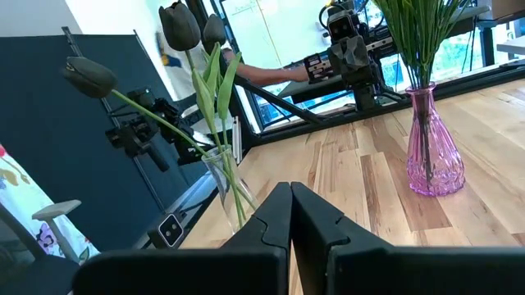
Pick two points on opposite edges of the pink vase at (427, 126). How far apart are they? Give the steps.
Physical span ≈ 14.1 cm
Edge pixels: (421, 89), (440, 195)
Span in the image = sqrt((440 - 421)^2 + (195 - 89)^2) = 108 px
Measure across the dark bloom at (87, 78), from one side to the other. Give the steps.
Physical span ≈ 3.2 cm
Edge pixels: (81, 92), (95, 63)
Span in the image = sqrt((95 - 81)^2 + (92 - 63)^2) = 32 px
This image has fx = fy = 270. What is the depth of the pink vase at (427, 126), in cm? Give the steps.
Depth = focal length * physical span / span in the image = 270 * 14.1 / 108 = 35.2 cm
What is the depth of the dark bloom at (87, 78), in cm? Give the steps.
Depth = focal length * physical span / span in the image = 270 * 3.2 / 32 = 27.0 cm
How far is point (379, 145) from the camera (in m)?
0.55
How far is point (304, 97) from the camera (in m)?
1.14
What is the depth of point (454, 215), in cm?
31.3
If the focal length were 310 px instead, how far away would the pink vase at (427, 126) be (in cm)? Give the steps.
Depth = focal length * physical span / span in the image = 310 * 14.1 / 108 = 40.5 cm
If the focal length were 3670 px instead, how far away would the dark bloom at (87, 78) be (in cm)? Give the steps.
Depth = focal length * physical span / span in the image = 3670 * 3.2 / 32 = 367.0 cm
